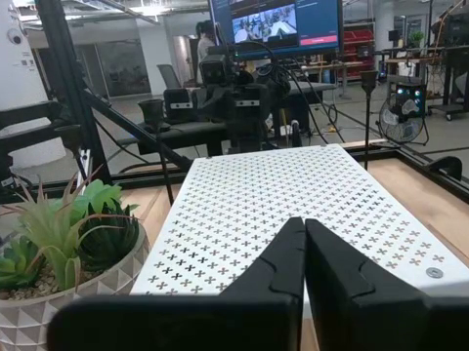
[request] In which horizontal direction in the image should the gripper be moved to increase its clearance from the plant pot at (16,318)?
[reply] Right.
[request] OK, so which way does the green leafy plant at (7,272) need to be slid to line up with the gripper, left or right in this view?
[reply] Right.
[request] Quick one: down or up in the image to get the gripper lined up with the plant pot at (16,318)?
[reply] Down.
